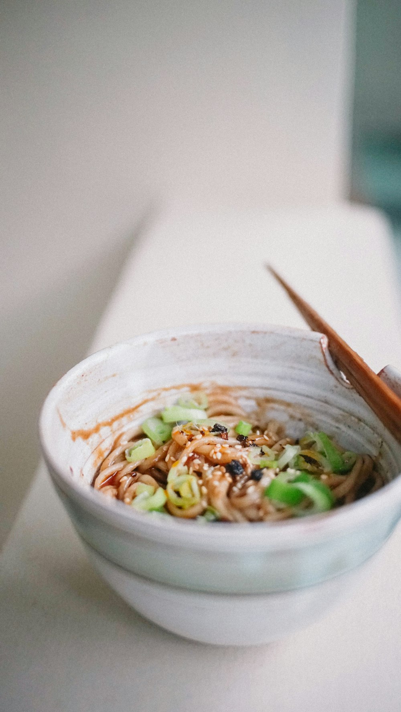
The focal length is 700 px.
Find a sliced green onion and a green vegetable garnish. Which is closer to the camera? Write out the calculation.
Sliced green onion: pixel (331, 453), depth ≈ 29.0 cm
Green vegetable garnish: pixel (300, 491), depth ≈ 24.9 cm
Compare the depths: 24.9 < 29.0
Closer to the camera: green vegetable garnish
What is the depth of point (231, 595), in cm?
20.6
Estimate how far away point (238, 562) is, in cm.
19.8
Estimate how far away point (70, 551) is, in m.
0.291
